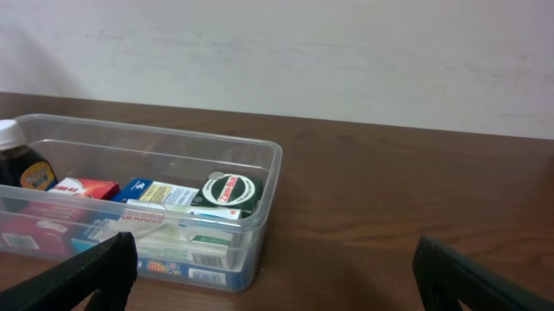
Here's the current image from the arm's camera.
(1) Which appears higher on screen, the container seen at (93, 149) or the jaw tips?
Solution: the container seen at (93, 149)
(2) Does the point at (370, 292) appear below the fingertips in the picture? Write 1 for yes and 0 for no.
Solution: 1
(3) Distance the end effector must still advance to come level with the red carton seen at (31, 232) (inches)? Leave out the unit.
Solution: 5.3
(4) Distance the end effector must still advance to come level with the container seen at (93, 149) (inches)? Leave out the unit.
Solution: 9.8
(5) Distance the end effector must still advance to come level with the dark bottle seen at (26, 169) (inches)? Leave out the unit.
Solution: 7.2
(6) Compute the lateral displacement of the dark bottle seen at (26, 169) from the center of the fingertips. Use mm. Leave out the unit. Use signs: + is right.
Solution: -260
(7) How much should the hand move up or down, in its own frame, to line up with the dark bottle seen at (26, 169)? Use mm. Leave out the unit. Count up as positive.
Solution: -64
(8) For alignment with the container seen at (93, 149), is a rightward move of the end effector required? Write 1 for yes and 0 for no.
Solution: 0
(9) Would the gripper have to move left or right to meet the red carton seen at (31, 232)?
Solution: left
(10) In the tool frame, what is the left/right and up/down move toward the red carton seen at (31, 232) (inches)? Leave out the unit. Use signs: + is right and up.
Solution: (-9.1, -4.2)
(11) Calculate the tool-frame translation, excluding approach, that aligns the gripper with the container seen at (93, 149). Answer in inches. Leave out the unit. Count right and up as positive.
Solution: (-9.1, -2.8)
